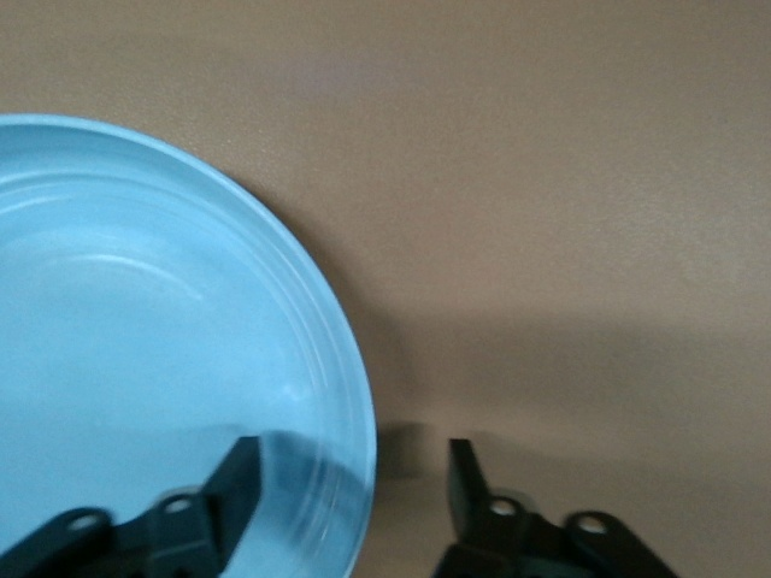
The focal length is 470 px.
Before approaching the blue plate located at <146, 349>, the arm must first move 0.070 m to the left and 0.041 m up.
The blue plate located at <146, 349> appears at a camera distance of 0.155 m.
